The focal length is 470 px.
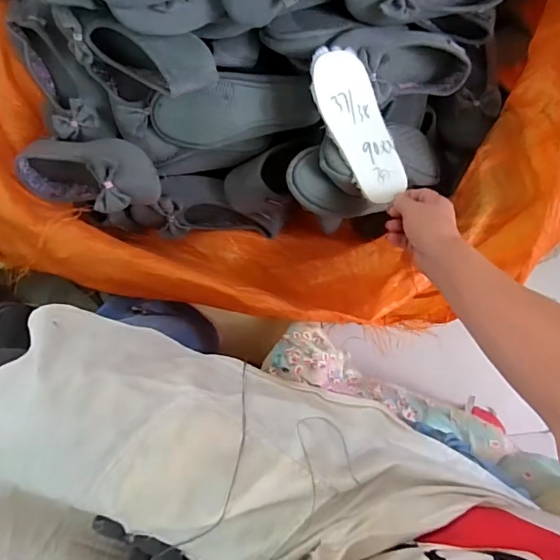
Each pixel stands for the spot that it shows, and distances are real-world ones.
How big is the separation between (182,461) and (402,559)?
172 millimetres

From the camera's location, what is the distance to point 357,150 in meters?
0.58

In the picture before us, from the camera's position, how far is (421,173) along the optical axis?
65.7 cm

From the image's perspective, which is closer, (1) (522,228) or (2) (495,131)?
(2) (495,131)

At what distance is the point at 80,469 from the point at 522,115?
0.70 metres

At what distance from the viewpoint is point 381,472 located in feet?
1.31

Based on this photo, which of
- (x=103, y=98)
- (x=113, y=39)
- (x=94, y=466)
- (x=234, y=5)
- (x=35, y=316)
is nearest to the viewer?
(x=94, y=466)

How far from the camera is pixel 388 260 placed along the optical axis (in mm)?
705

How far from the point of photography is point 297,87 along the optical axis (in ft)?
2.04

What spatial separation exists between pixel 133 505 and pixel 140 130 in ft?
1.55

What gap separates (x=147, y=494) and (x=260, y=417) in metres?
0.10

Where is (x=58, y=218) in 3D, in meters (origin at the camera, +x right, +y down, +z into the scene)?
(-0.290, -0.083, 0.618)

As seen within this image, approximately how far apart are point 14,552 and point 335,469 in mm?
291

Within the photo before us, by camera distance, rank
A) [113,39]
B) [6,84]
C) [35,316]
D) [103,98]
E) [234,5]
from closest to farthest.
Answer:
[35,316] → [234,5] → [113,39] → [103,98] → [6,84]

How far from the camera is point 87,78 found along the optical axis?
25.42 inches

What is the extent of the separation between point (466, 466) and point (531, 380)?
94 mm

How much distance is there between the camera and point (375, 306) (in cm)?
61.8

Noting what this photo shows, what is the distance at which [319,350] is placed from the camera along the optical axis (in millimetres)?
583

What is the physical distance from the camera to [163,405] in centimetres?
39.9

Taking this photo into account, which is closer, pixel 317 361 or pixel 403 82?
pixel 317 361

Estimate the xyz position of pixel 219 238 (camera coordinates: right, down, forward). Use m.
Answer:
(-0.099, -0.070, 0.772)

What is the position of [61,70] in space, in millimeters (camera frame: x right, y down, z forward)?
(-315, -304, 661)
